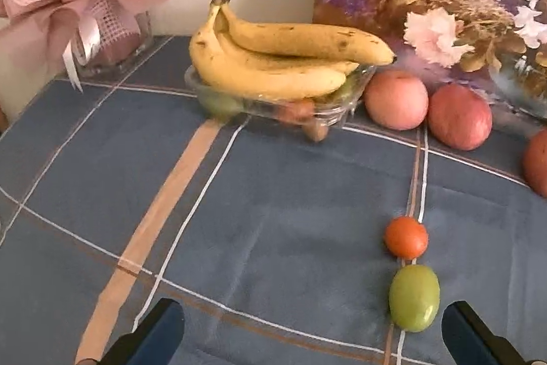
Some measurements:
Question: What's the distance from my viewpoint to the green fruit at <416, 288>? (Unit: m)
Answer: 0.209 meters

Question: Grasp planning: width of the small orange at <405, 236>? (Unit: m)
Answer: 0.038 meters

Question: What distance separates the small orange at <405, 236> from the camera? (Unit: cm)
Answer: 24.0 centimeters

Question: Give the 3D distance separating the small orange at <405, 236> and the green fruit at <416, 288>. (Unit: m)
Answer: 0.047 meters

